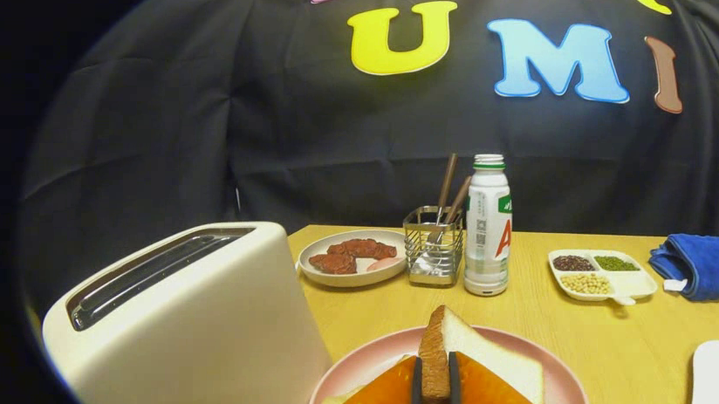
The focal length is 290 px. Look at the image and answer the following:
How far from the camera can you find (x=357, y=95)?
767 mm

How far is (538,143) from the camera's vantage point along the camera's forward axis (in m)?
0.578

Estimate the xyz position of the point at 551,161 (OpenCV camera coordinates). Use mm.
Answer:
(446, -130, 569)

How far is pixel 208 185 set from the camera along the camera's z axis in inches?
36.85

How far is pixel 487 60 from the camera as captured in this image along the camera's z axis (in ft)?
1.999

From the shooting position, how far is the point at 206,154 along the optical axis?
36.09 inches

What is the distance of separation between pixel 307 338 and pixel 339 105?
739mm

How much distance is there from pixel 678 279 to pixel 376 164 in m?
0.727

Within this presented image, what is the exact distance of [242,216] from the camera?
1018 mm

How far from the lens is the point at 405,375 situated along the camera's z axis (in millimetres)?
105

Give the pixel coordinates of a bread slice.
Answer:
(474, 352)

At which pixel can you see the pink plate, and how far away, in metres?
(561, 386), 0.130 metres

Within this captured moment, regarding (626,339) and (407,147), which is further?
(407,147)

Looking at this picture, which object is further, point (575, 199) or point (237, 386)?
point (575, 199)

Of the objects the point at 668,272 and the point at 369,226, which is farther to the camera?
the point at 369,226

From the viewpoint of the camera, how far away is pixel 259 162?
941 millimetres

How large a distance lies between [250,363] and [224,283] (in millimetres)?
60

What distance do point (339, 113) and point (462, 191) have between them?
51.7 centimetres

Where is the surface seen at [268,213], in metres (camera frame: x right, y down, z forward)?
(-0.316, 0.034, 0.953)
